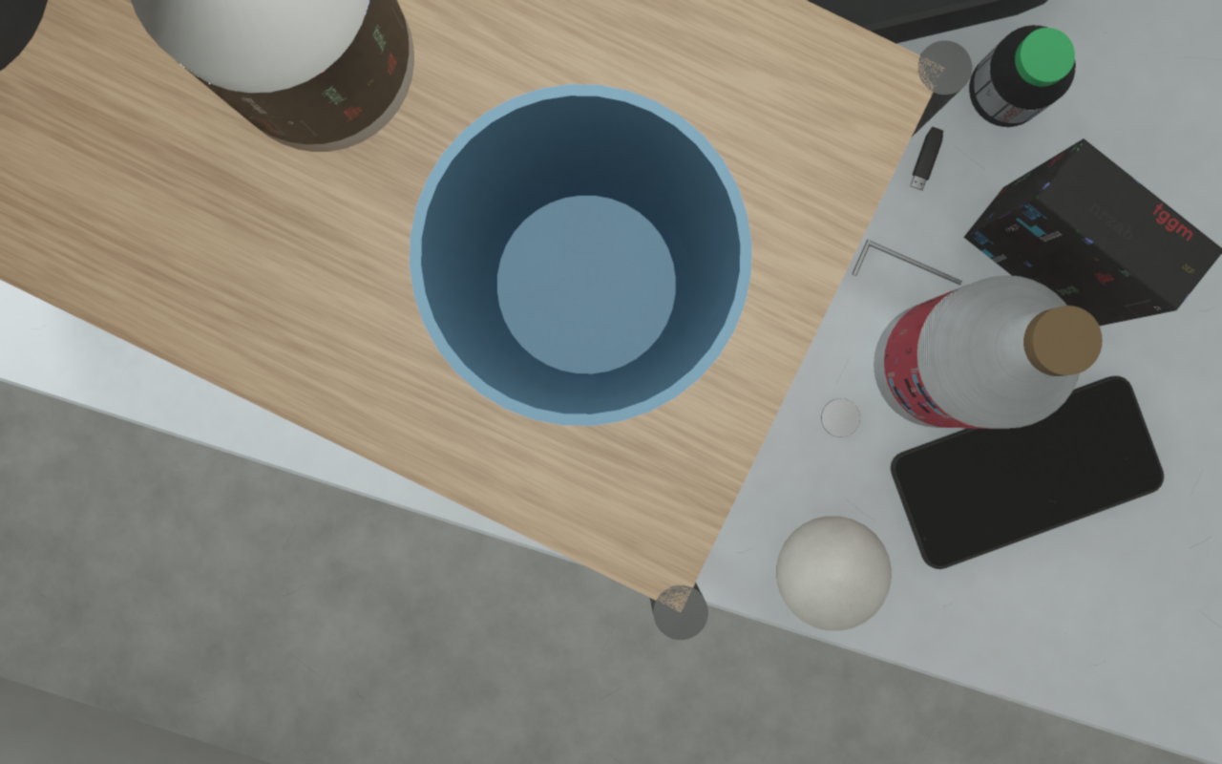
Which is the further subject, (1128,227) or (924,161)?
(924,161)

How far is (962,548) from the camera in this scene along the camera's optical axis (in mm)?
1031

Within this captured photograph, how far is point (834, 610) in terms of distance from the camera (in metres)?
0.978

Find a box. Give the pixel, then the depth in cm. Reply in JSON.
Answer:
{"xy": [1094, 238], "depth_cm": 86.4}

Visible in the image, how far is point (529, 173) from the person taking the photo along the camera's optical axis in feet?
1.655

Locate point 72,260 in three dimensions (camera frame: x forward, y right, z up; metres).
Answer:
(0.547, -0.171, 0.039)

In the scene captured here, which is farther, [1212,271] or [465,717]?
[465,717]

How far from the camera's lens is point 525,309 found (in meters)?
0.543

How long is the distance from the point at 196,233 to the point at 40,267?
0.166ft

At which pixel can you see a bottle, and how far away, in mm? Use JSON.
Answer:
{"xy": [985, 355], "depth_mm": 814}

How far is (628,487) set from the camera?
545 millimetres

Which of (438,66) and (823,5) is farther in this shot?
(823,5)

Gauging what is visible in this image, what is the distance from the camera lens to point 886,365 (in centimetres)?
99.4

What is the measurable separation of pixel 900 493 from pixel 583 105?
2.037 feet

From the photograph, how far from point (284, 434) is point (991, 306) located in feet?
1.449

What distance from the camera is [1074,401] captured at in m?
1.034

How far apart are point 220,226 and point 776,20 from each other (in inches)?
7.42

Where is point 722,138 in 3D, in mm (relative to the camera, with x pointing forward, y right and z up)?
(548, 35, 77)

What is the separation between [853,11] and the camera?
3.427 ft
